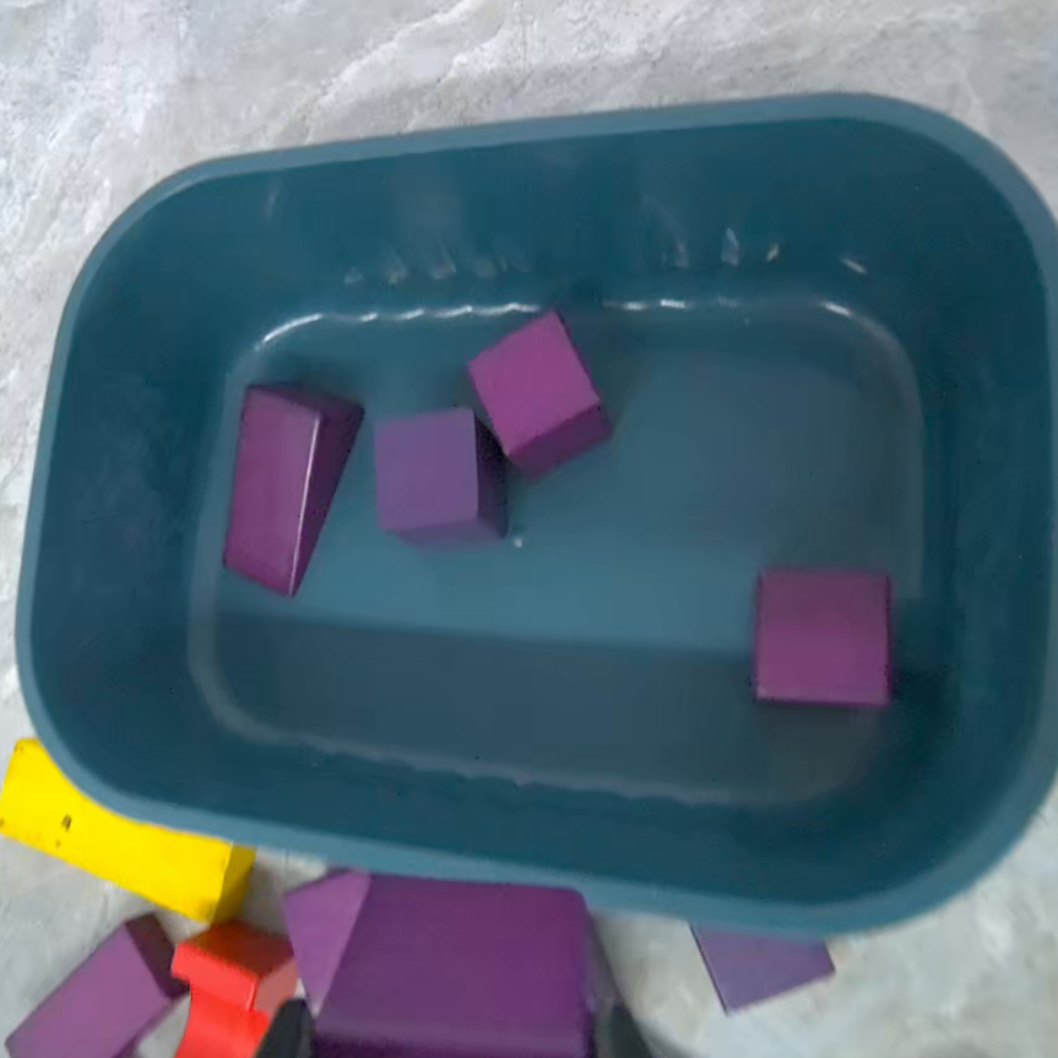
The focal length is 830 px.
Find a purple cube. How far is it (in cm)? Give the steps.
Position in the image: (529, 374)
Edges: (490, 421), (586, 371)
Size in pixels = √((586 - 490)² + (421 - 371)²) = 108 px
True size ≈ 2.7 cm
Distance from the camera = focal length · true size / size in pixels = 830 · 2.7 / 108 = 20.8 cm
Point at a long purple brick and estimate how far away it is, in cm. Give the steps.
Position in the image: (120, 992)
Edges: (63, 981), (132, 1049)
Size in pixels = √((132 - 63)² + (1049 - 981)²) = 97 px
True size ≈ 2.9 cm
Distance from the camera = focal length · true size / size in pixels = 830 · 2.9 / 97 = 24.8 cm
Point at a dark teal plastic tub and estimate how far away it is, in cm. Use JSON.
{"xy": [807, 272], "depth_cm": 21.7}
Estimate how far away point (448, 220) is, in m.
0.222
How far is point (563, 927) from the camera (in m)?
0.091
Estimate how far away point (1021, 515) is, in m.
0.172
